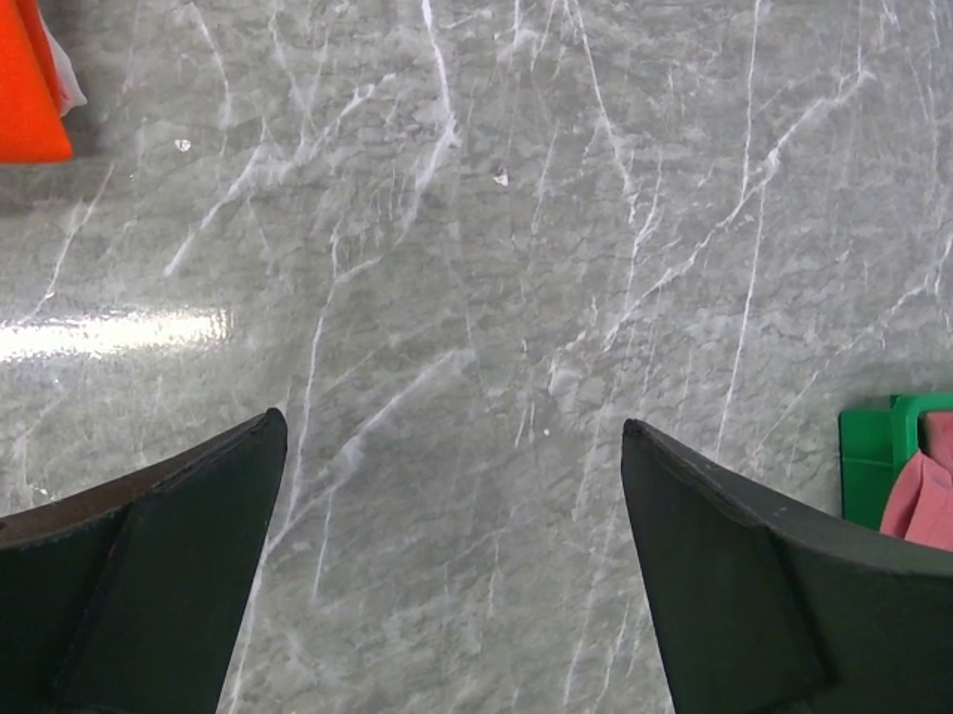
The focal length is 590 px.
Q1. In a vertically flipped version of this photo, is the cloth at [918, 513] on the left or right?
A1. Right.

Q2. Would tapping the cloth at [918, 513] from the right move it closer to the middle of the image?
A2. Yes.

